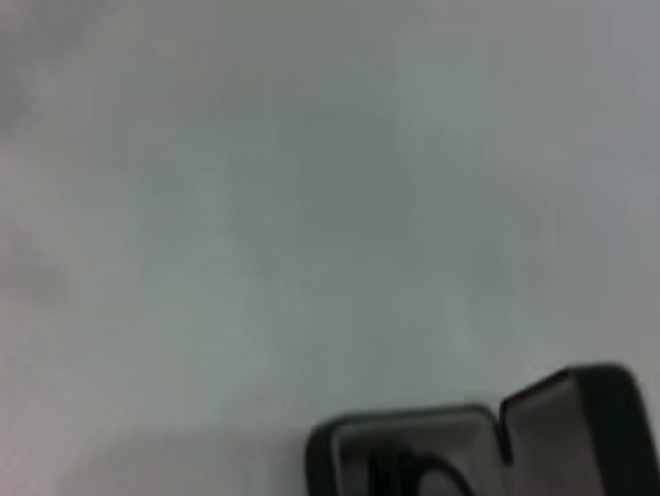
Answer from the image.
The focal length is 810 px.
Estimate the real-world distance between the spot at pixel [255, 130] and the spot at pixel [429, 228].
69 millimeters
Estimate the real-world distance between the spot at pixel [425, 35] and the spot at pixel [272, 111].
79 millimeters
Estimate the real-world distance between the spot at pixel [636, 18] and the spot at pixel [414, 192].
172 millimeters
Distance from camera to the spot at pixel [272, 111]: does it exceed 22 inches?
no
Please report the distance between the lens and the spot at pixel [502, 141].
312 millimeters
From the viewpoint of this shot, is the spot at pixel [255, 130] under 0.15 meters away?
no
